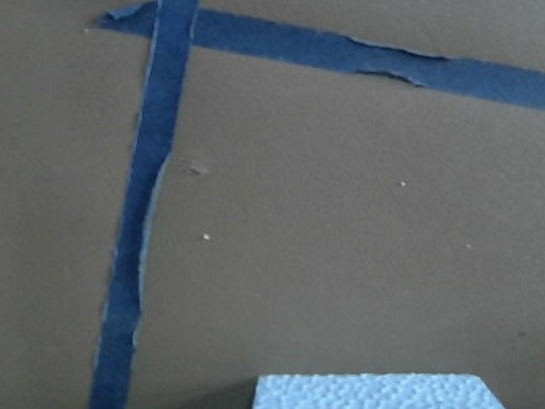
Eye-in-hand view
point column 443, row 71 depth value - 152 mm
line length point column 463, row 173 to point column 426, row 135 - 14 mm
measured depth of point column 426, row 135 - 154 mm
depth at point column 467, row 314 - 159 mm
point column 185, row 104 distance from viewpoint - 156 mm
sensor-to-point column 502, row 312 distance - 158 mm
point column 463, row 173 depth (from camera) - 155 mm
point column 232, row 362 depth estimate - 162 mm
